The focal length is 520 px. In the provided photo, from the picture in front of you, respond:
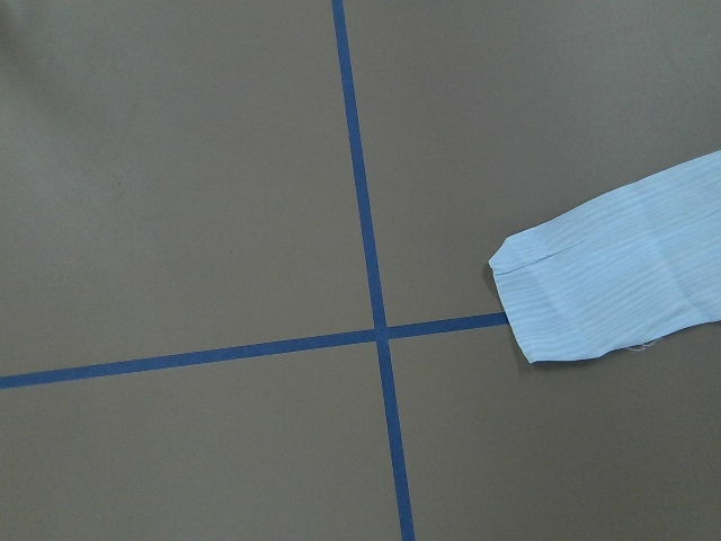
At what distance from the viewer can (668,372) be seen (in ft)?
1.339

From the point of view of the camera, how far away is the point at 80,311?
442 millimetres

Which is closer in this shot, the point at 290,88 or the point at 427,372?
the point at 427,372

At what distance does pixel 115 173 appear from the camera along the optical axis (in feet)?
1.512

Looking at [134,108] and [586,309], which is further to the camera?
[134,108]

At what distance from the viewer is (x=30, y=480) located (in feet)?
1.382

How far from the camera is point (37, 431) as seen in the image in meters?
0.428

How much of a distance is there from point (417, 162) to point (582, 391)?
22.8cm

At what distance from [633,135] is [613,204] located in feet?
0.213

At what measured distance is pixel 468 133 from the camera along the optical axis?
0.449 meters

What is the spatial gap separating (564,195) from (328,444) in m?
0.280

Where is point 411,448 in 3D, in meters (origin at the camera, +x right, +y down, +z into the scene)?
(0.040, 0.136, 0.409)

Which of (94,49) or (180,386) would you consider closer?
(180,386)

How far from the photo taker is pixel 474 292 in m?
0.427

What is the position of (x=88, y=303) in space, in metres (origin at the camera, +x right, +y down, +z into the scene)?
(-0.230, 0.025, 0.443)

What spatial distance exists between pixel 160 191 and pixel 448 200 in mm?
249

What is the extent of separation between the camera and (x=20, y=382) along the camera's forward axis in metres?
0.435

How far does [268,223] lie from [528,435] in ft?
0.888

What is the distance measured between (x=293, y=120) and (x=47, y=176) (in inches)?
8.82

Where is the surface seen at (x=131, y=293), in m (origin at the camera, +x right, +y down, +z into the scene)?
(-0.194, 0.017, 0.442)

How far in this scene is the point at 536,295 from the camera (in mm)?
419
